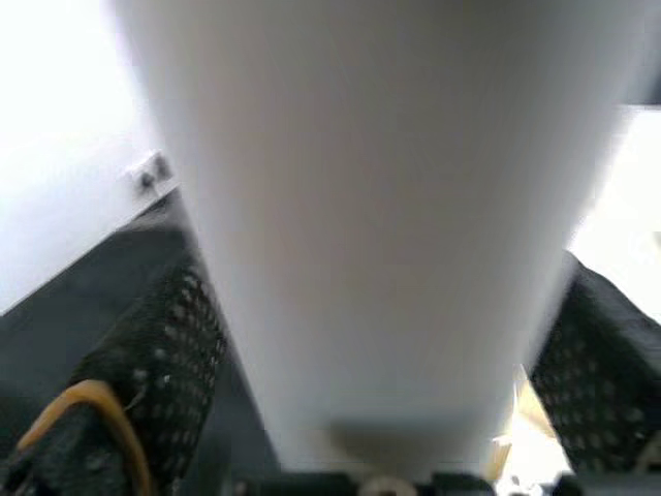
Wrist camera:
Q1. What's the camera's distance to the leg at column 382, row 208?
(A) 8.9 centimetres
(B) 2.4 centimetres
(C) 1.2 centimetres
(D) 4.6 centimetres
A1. D

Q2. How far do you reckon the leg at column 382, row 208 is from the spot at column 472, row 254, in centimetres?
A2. 1.3 centimetres

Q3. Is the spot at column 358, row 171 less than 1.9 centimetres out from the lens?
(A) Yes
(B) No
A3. B

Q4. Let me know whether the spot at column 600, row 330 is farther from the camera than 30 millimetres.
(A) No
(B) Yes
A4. B

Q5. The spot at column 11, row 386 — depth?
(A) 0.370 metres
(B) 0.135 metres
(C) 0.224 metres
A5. C

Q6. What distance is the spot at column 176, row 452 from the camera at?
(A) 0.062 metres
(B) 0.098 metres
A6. A

